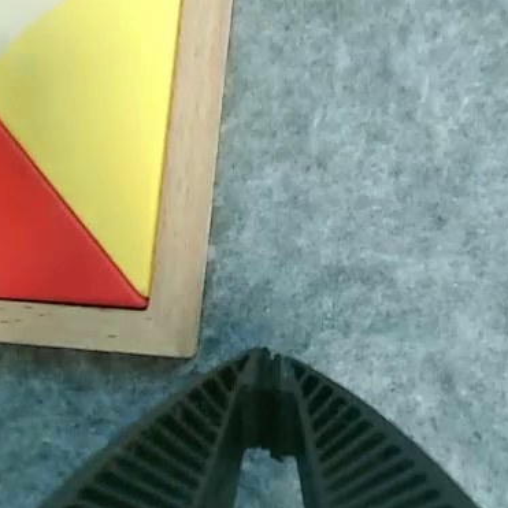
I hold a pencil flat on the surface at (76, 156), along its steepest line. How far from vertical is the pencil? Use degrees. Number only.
89

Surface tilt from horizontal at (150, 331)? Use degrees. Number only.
10

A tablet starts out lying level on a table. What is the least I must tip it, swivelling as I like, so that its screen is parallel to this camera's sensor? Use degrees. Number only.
14

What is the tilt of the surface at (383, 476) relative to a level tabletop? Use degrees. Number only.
58

